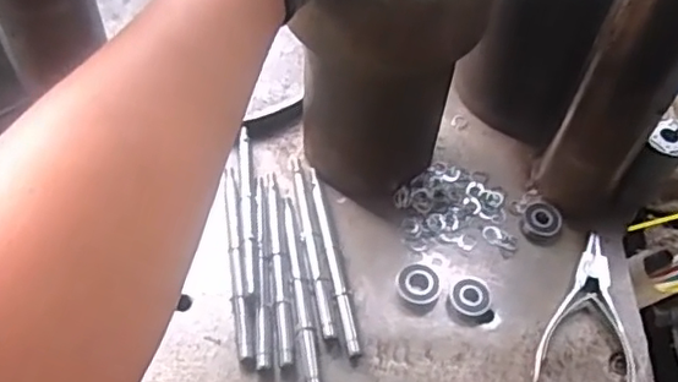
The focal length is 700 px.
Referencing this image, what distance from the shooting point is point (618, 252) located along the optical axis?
556mm

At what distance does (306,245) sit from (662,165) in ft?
0.936

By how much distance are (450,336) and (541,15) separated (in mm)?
248

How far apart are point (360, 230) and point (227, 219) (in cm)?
10.6

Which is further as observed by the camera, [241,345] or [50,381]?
[241,345]

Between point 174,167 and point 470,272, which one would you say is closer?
point 174,167

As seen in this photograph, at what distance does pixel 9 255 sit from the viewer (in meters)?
0.217

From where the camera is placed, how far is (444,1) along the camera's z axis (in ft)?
1.334

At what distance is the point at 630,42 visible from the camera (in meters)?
0.442

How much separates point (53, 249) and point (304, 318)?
0.958ft

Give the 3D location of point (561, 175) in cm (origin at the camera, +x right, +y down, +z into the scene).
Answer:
(17.9, -1.2, 55.9)

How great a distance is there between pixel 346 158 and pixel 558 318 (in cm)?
19.8

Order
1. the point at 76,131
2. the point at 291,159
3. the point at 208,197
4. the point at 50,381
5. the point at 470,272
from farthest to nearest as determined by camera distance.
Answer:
the point at 291,159 > the point at 470,272 > the point at 208,197 > the point at 76,131 > the point at 50,381

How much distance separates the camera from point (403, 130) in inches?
21.18

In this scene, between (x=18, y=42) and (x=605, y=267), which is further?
(x=605, y=267)

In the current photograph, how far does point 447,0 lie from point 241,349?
27.2 centimetres

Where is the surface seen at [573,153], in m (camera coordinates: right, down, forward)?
(0.182, -0.029, 0.540)

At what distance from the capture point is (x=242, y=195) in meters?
0.550

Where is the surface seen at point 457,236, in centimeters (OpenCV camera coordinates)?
(9.5, 3.7, 55.8)

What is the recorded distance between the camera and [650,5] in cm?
41.5

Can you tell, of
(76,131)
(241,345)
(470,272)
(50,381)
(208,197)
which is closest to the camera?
(50,381)

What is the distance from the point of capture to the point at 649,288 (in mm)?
614

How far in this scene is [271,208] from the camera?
21.70 inches
